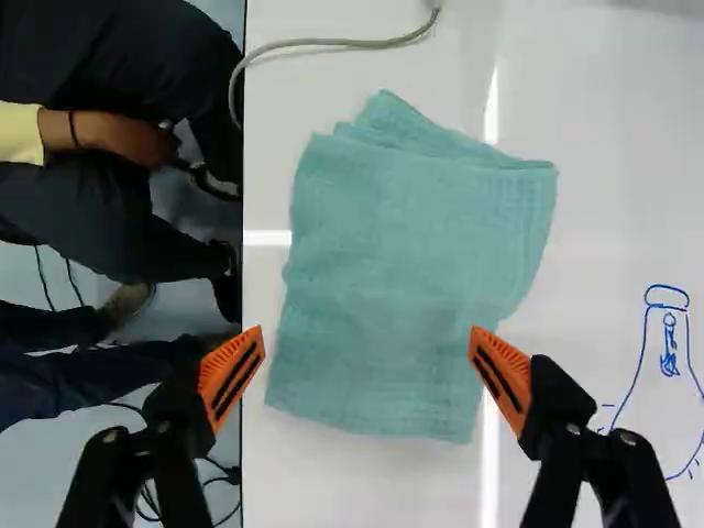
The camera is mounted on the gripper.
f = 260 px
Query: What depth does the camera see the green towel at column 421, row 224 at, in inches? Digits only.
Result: 7.5
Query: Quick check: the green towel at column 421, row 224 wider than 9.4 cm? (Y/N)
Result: Y
